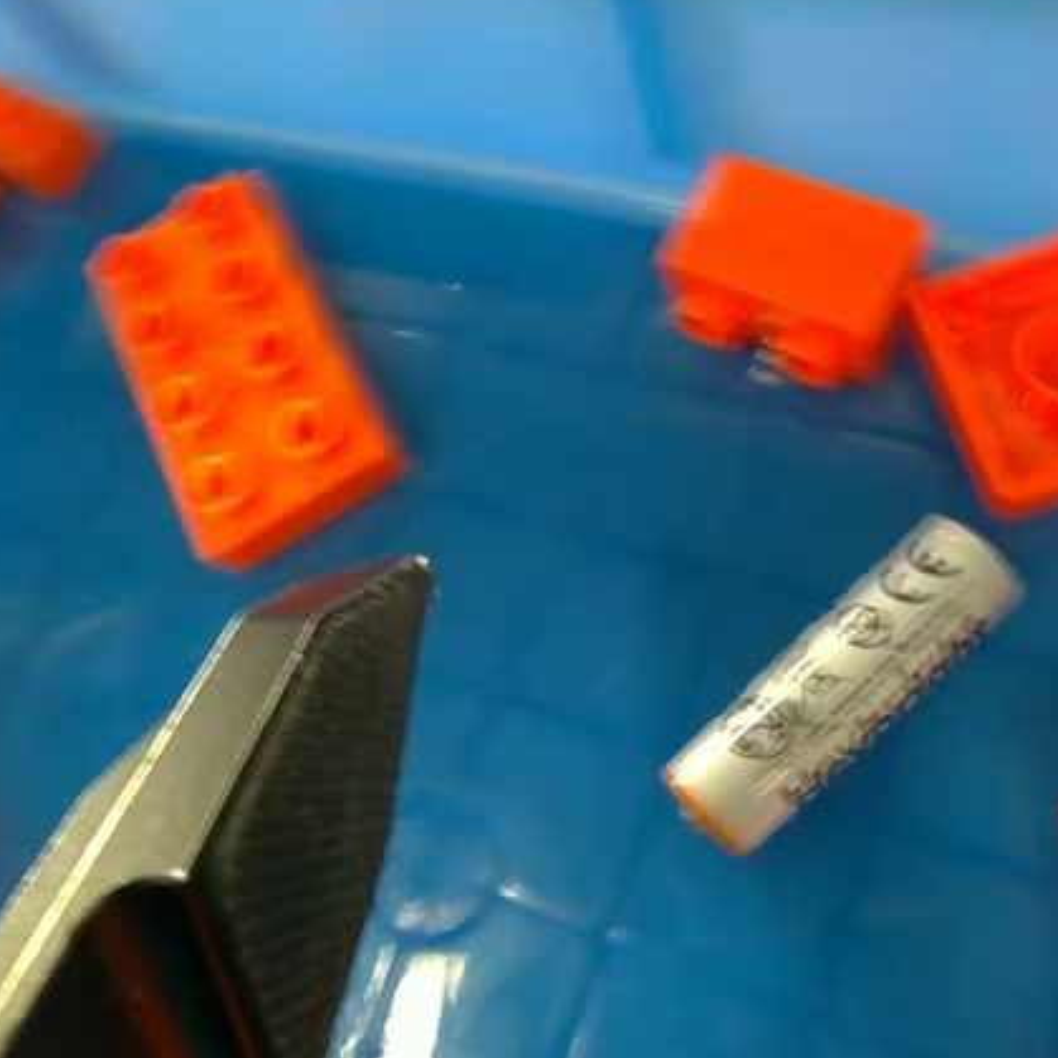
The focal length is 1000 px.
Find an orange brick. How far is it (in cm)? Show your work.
Position in the image: (263, 420)
Endpoints: (144, 415), (334, 320)
Apparent size = √((334 − 144)² + (415 − 320)²) = 212 px
Actual size ≈ 3.3 cm
Depth = focal length × actual size ÷ apparent size = 1000 × 3.3 ÷ 212 = 15.6 cm
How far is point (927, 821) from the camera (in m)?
0.12
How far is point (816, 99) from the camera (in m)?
0.13
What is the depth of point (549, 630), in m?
0.14
